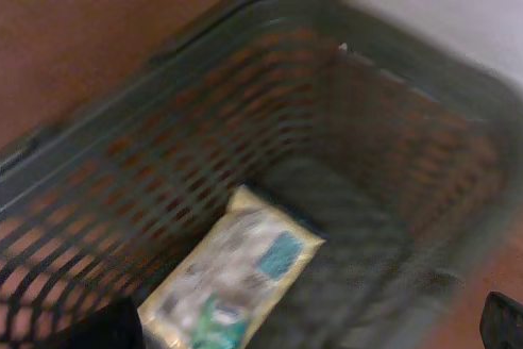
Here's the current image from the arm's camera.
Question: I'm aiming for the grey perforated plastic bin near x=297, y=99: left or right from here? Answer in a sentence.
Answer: Relative to the end effector, the grey perforated plastic bin near x=297, y=99 falls on the left.

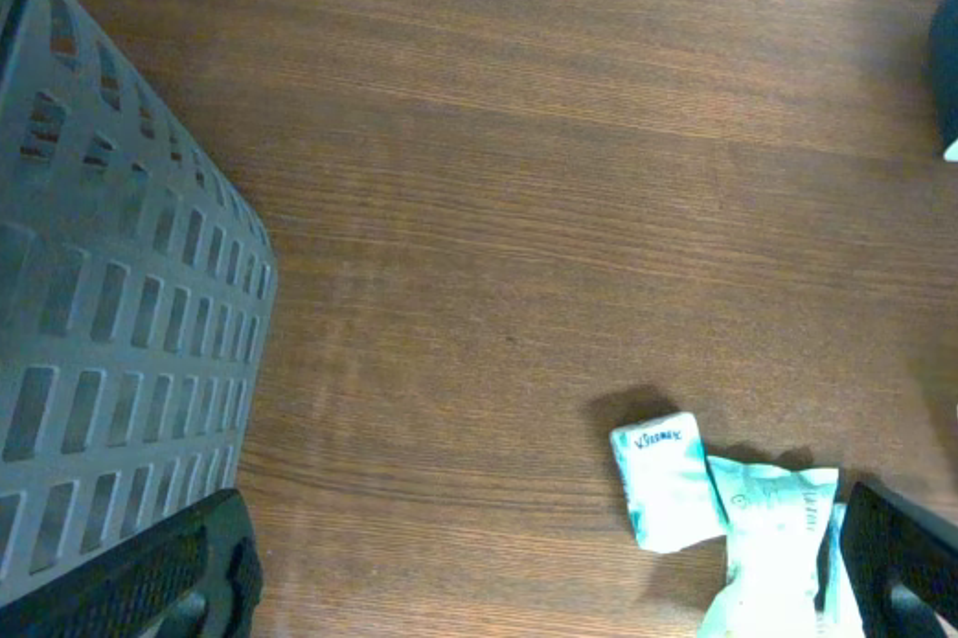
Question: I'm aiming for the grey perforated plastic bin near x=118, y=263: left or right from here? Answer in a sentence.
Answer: Relative to the end effector, the grey perforated plastic bin near x=118, y=263 falls on the left.

